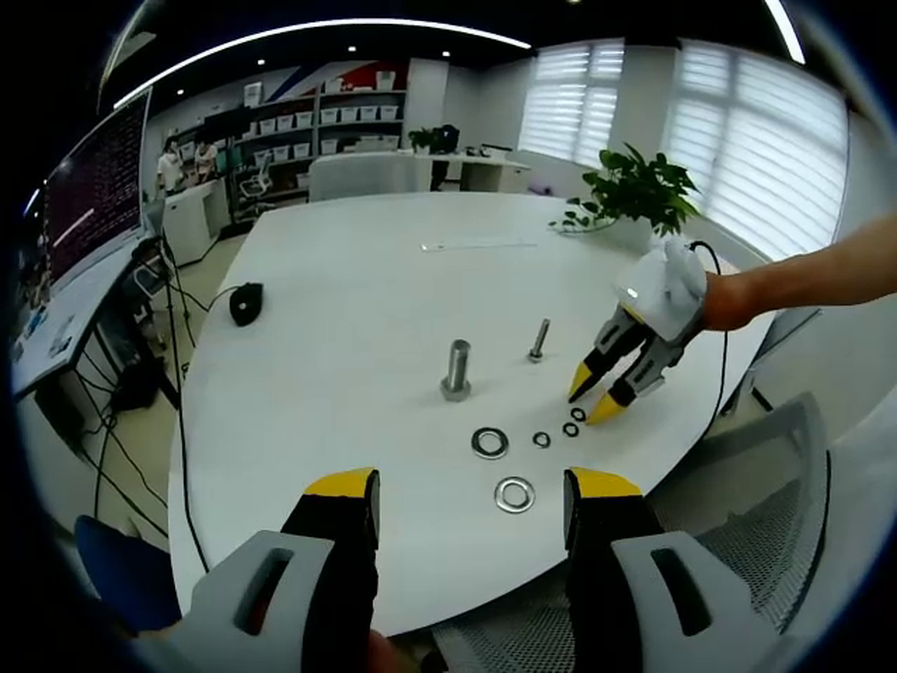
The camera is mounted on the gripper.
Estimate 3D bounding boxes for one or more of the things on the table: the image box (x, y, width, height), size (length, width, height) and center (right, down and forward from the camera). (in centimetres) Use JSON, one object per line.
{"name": "large silver bolt", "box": [440, 339, 31, 63], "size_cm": [2.7, 1.8, 6.6], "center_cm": [0.9, 3.8, 30.0]}

